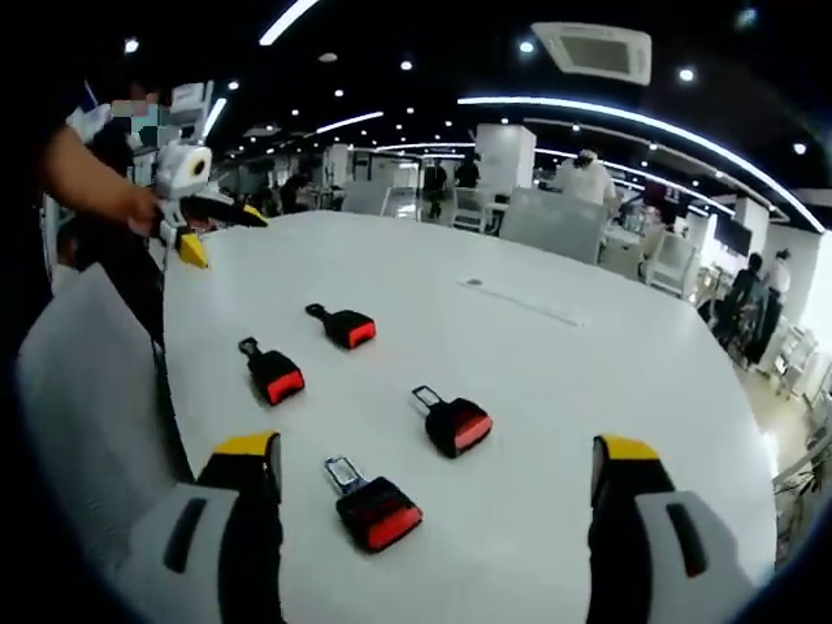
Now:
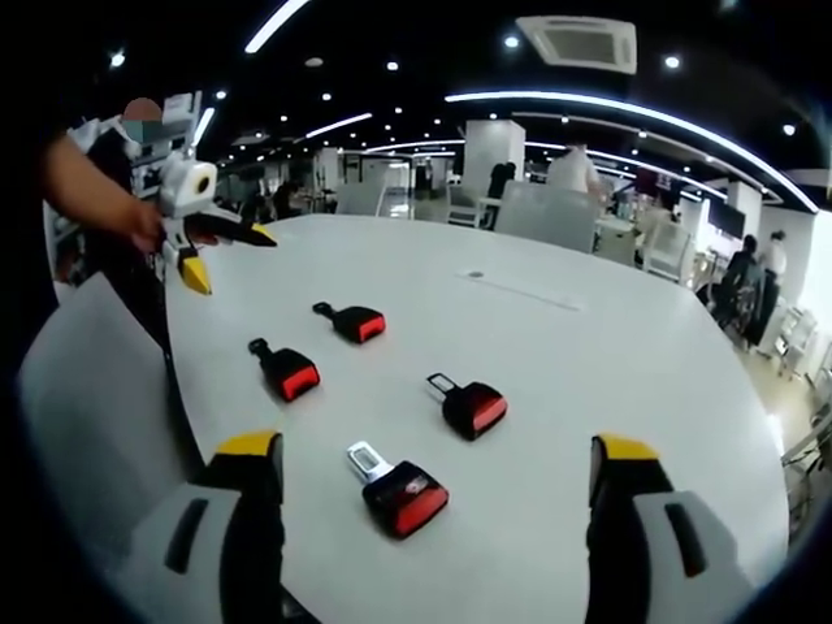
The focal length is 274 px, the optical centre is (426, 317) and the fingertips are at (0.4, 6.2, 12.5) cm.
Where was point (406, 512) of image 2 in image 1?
[378, 529]
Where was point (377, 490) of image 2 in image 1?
[351, 505]
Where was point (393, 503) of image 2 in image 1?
[366, 518]
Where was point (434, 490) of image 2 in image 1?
[408, 509]
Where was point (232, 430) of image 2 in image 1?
[221, 432]
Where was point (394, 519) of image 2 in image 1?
[366, 534]
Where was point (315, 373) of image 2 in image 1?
[300, 378]
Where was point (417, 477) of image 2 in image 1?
[392, 494]
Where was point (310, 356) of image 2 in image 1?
[295, 361]
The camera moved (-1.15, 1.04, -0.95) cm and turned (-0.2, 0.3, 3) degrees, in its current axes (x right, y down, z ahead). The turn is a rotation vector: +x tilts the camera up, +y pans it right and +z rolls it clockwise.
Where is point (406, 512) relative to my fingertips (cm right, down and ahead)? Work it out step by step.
Match in image 1: (378, 529)
Lens distortion: too large to triangulate
Depth by eye ≈ 14.6 cm
Right of the camera ≈ -1.3 cm
Down from the camera ≈ 12.9 cm
Offset = (right, down, depth) − fingertips = (-1.3, 12.9, 14.6) − (0.4, 6.2, 12.5) = (-1.7, 6.7, 2.1) cm
Would closing now pinch that exact spot? no
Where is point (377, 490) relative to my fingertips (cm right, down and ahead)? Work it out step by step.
Match in image 1: (351, 505)
Lens distortion: too large to triangulate
Depth by eye ≈ 15.8 cm
Right of the camera ≈ -3.3 cm
Down from the camera ≈ 11.9 cm
Offset = (right, down, depth) − fingertips = (-3.3, 11.9, 15.8) − (0.4, 6.2, 12.5) = (-3.7, 5.7, 3.3) cm
Would closing now pinch that exact spot? no
